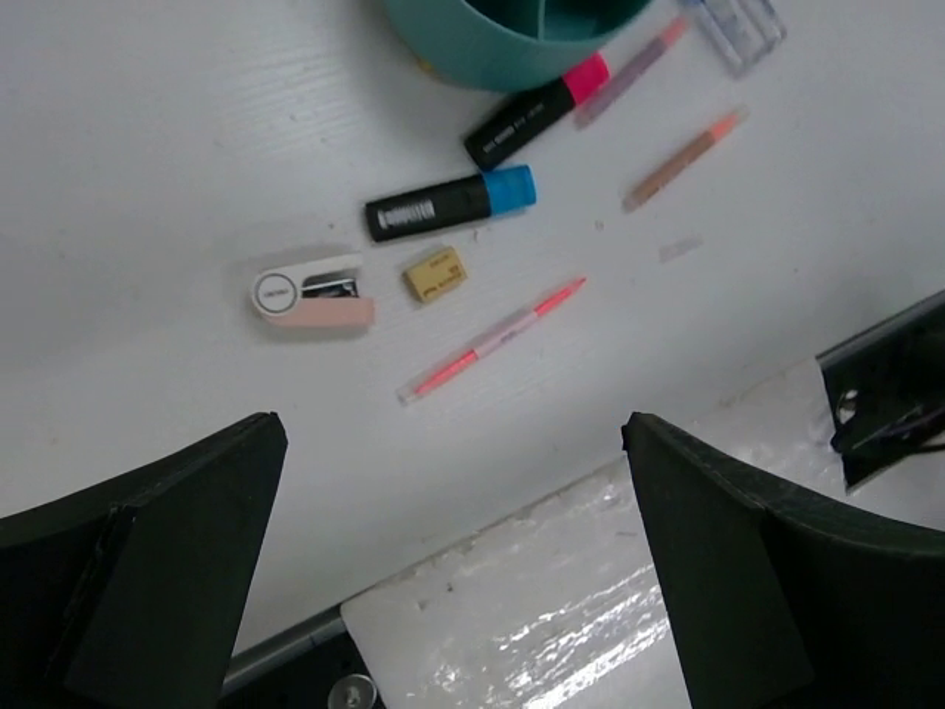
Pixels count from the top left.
depth reading for the blue-ended marker at 477,198	34.4 cm
width (the blue-ended marker at 477,198)	2.5 cm
straight-line distance the blue-ended marker at 477,198 to the teal organizer at 496,45	9.0 cm
max dimension of the blue-ended marker at 477,198	10.4 cm
